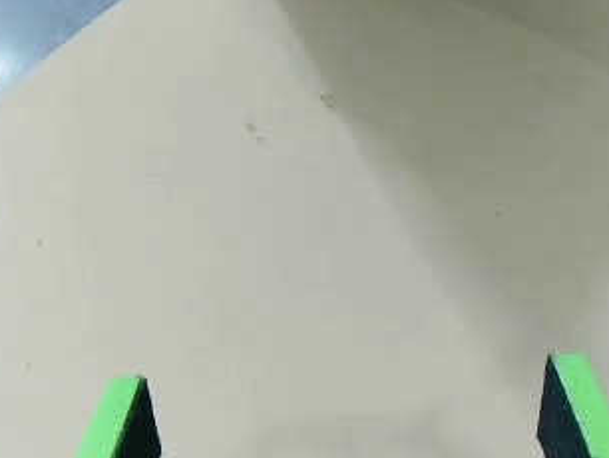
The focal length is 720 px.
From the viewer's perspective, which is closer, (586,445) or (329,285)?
(586,445)

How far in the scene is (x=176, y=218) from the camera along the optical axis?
0.51 m

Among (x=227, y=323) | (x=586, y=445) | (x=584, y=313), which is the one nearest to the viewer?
(x=586, y=445)

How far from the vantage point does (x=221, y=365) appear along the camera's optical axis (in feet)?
1.56

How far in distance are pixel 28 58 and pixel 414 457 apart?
1.56 m

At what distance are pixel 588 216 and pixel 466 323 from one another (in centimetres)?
10.2

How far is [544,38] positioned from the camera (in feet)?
1.50

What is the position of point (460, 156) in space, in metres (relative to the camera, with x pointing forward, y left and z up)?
(0.459, -0.102, 0.046)

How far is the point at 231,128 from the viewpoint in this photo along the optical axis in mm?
507

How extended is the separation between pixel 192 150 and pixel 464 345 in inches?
9.25

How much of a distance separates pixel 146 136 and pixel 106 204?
0.06 meters

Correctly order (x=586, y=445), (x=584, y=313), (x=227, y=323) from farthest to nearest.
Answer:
(x=227, y=323)
(x=584, y=313)
(x=586, y=445)

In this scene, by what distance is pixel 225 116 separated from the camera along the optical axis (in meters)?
0.51

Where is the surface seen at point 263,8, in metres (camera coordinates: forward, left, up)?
(0.519, 0.030, 0.164)

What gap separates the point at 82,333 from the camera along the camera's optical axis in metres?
0.51

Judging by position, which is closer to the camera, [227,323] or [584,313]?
[584,313]

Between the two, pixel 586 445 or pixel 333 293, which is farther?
pixel 333 293

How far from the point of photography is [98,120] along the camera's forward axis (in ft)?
1.77

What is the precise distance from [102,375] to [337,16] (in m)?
0.31

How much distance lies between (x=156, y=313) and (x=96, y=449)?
387 mm

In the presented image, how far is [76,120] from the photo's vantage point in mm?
545

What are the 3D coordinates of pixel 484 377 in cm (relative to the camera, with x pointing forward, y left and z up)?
(43.0, -11.1, -9.3)

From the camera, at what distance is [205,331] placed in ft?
1.59
